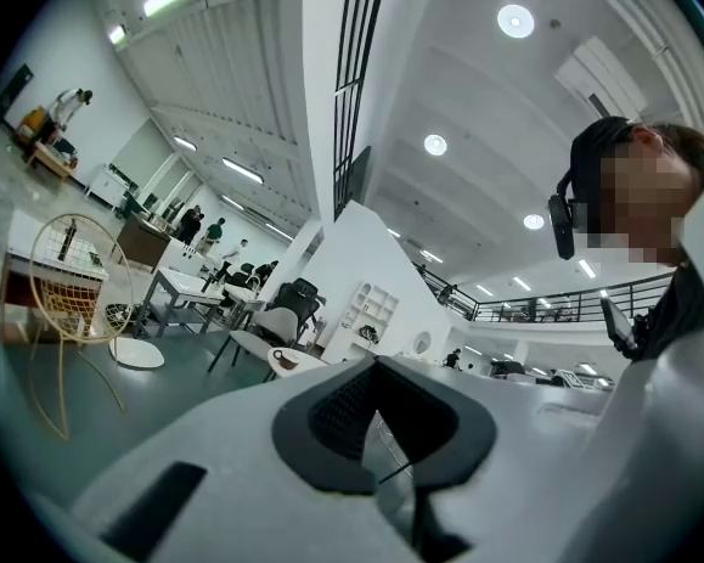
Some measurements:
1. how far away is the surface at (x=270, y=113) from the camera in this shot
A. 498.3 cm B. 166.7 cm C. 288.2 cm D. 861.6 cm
B
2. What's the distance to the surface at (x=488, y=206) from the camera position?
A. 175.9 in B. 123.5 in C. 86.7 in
A
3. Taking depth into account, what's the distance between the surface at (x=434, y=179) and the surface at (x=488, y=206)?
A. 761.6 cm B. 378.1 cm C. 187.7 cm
C
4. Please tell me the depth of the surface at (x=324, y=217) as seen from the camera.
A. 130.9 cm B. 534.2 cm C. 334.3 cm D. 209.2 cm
C
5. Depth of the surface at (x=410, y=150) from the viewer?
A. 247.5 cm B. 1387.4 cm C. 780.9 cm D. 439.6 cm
D
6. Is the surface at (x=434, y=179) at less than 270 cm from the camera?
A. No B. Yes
A
